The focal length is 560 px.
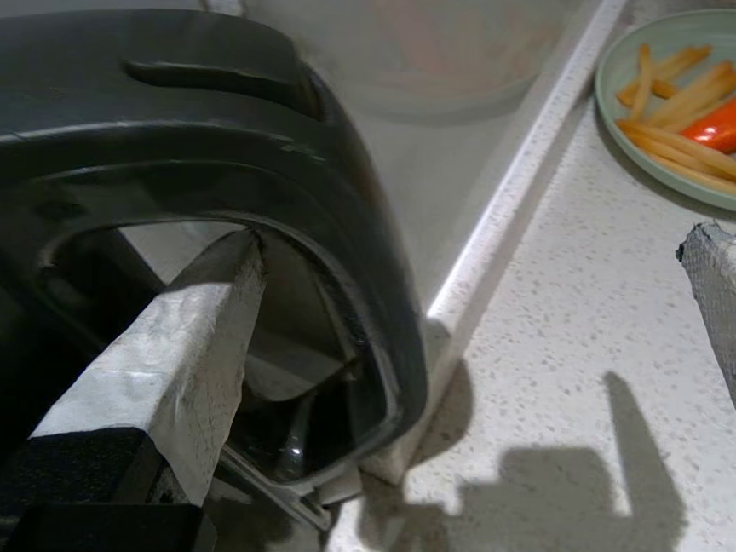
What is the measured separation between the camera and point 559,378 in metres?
0.28

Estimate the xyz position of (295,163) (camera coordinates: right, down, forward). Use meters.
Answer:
(-0.011, -0.016, 0.083)

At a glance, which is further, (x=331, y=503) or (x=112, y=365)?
(x=331, y=503)

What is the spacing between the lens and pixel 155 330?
9.3 centimetres

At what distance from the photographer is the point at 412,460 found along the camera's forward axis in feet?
0.86

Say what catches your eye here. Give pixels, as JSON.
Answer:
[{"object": "electric kettle", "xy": [136, 155]}]

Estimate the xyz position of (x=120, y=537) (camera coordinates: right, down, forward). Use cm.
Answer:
(-2.8, 3.0, 6.6)

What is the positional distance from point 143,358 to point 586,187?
31.6 centimetres

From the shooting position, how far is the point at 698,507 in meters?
0.23

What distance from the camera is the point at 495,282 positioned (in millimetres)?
304

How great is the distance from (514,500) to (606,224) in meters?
0.17

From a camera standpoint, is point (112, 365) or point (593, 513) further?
point (593, 513)

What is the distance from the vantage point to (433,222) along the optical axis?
0.24 meters

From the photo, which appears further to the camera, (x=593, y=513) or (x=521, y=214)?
(x=521, y=214)

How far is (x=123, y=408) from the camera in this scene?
80 mm

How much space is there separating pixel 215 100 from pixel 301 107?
14 mm

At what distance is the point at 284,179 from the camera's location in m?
0.09
